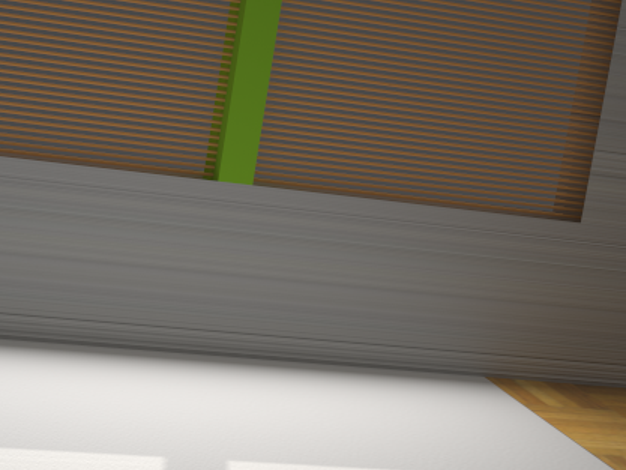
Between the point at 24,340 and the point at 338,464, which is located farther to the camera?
the point at 24,340

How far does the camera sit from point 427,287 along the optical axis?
17.4 feet

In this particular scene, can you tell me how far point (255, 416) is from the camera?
4.44 meters

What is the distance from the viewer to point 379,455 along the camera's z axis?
14.0 feet

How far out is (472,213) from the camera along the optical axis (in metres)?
5.29

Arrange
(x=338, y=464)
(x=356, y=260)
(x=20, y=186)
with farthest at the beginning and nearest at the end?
(x=356, y=260) → (x=20, y=186) → (x=338, y=464)

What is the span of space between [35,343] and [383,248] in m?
1.38

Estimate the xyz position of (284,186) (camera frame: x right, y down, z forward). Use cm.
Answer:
(-11, -19, 525)

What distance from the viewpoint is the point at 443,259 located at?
5.29 meters

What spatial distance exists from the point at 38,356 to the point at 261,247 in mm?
943

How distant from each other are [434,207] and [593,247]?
2.39 ft

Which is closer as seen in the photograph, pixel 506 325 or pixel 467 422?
pixel 467 422

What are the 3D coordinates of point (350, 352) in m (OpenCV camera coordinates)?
(0.14, 0.45, 5.25)

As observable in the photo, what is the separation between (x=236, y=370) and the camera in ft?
16.2

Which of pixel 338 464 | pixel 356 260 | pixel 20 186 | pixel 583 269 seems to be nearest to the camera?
pixel 338 464

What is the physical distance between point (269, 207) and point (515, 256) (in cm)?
106

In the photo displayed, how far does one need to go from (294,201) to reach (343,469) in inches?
50.0

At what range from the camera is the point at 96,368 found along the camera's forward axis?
464 centimetres

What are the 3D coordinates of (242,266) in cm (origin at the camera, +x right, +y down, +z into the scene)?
(-27, 12, 503)

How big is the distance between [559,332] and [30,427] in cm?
243

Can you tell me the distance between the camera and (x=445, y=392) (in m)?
5.13

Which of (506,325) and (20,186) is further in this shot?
(506,325)

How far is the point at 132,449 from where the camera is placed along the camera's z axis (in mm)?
3927
